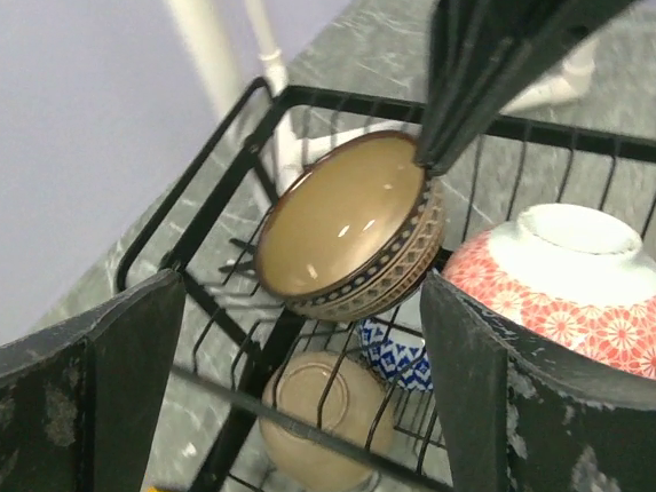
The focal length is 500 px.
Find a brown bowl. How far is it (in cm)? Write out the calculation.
Location: (352, 224)
Opposite edges: (259, 282), (439, 187)
Size in the image = sqrt((439 - 259)^2 + (282 - 187)^2) = 204 px
Real size ≈ 10.1 cm
Depth = focal length * real size / size in the image = 500 * 10.1 / 204 = 24.8 cm
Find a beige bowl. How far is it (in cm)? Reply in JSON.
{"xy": [298, 389], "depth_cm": 38.6}
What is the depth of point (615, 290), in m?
0.184
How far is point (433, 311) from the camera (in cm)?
12.8
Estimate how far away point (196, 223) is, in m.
0.295
